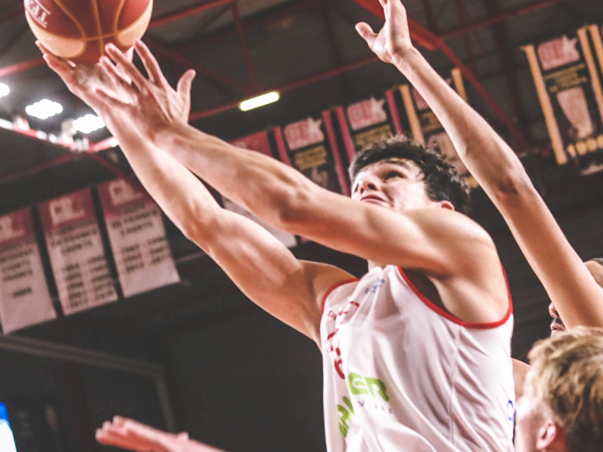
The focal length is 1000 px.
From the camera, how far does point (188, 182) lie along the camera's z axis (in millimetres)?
2999

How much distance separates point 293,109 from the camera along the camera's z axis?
49.8 feet

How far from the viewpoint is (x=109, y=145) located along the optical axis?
12699mm

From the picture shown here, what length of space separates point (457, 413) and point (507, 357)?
0.79ft

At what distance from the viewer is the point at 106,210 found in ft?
40.3

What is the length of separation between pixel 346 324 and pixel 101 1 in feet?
6.85

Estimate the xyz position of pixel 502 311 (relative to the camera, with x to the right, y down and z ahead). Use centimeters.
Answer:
(47, 20, 237)

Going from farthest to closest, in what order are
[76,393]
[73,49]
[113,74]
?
1. [76,393]
2. [73,49]
3. [113,74]

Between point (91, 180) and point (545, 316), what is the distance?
767cm

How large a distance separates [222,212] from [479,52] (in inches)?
469

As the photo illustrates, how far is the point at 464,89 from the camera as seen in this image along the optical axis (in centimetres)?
1231

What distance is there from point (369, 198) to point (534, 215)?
1.56 feet

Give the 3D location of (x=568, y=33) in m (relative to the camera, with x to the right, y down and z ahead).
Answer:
(3.00, -2.18, 11.32)

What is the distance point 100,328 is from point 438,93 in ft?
50.8

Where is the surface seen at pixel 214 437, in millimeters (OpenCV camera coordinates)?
(-1536, 3733, 17708)

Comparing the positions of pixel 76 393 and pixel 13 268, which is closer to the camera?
pixel 13 268

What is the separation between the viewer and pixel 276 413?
17535 millimetres

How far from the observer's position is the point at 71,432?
16456 mm

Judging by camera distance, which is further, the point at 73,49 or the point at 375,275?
the point at 73,49

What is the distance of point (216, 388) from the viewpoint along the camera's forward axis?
18.0 m

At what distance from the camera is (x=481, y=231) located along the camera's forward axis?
2.46 meters

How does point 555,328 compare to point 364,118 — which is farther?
point 364,118

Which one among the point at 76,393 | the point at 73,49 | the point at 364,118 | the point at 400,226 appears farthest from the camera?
the point at 76,393
